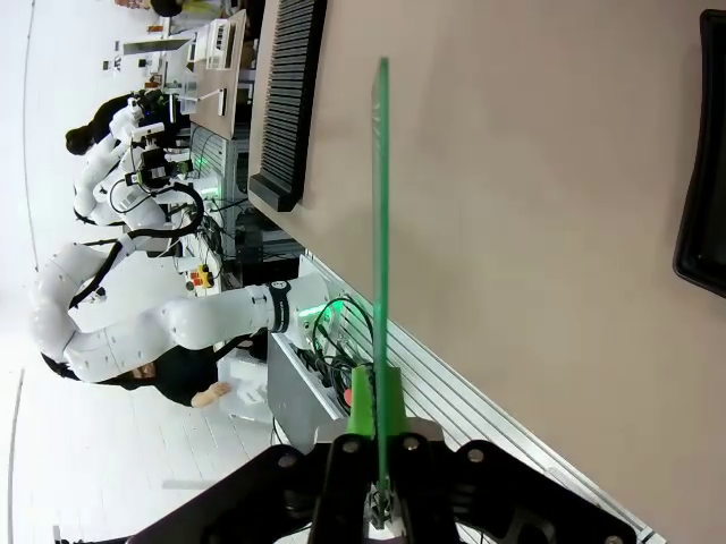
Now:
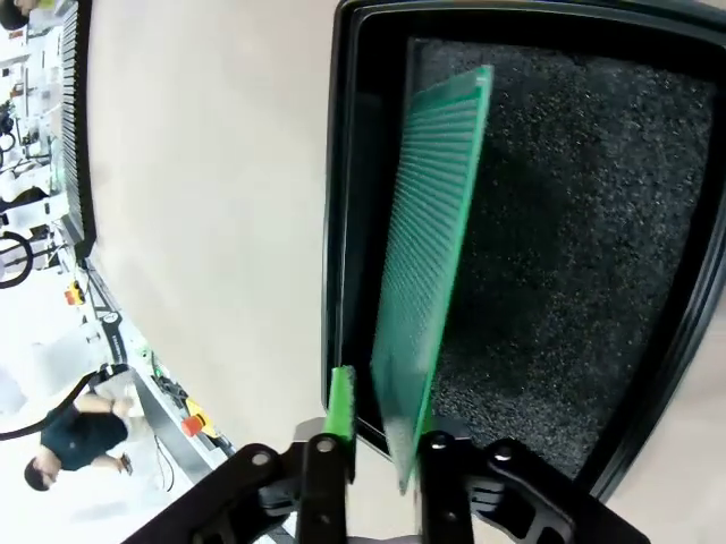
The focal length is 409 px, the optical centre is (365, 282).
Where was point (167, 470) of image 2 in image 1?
hidden
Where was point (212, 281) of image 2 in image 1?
[519, 200]
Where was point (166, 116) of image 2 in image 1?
[477, 64]
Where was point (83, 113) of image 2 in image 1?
[311, 73]
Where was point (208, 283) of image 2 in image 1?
[511, 203]
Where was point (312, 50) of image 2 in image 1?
[657, 31]
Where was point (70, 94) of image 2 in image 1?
[296, 54]
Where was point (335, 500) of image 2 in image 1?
on the gripper
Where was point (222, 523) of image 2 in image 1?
on the gripper
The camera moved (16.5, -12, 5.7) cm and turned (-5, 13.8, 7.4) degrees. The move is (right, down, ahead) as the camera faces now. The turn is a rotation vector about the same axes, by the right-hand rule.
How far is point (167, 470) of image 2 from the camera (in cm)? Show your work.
In image 1: hidden, so can't triangulate
Depth by eye ≈ 125.7 cm
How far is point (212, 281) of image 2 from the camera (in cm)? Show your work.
In image 1: (519, 200)
Lens distortion: too large to triangulate
Depth by eye ≈ 31.3 cm
